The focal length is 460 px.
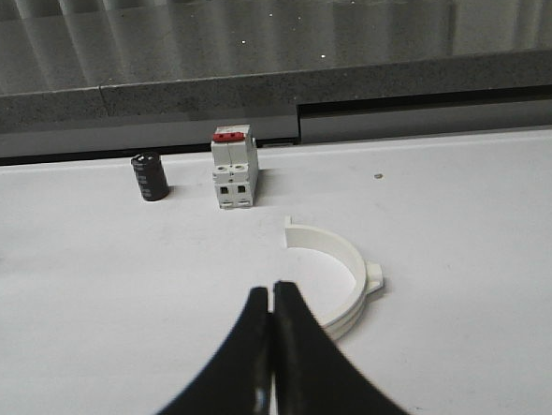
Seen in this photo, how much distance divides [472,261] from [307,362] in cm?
32.9

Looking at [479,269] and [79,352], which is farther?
[479,269]

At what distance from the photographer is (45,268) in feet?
1.350

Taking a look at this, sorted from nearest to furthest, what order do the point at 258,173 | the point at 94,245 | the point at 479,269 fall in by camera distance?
1. the point at 479,269
2. the point at 94,245
3. the point at 258,173

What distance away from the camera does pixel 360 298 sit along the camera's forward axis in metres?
0.324

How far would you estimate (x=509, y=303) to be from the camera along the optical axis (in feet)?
1.089

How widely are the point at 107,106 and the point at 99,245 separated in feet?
0.658

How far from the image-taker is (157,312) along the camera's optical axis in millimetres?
356

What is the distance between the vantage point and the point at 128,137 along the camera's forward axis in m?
0.585

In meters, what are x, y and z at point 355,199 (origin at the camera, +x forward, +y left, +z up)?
(0.461, -0.079, 0.008)

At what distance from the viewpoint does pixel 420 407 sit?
273 millimetres

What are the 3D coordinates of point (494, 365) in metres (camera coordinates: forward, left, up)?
(0.291, -0.134, -0.097)

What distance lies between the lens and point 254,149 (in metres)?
0.495

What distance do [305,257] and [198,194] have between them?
153 millimetres

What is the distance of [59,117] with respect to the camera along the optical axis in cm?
56.5

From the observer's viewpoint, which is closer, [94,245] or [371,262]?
[371,262]

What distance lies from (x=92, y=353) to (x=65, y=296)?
0.072 metres

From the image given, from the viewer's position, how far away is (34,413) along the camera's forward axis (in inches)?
11.51

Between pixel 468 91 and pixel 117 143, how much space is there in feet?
1.424

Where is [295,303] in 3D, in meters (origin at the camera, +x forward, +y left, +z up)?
(0.101, -0.004, -0.021)

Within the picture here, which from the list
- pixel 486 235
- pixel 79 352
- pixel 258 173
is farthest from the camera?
pixel 258 173

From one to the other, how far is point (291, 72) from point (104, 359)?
344 millimetres

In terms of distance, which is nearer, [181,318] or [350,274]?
[181,318]
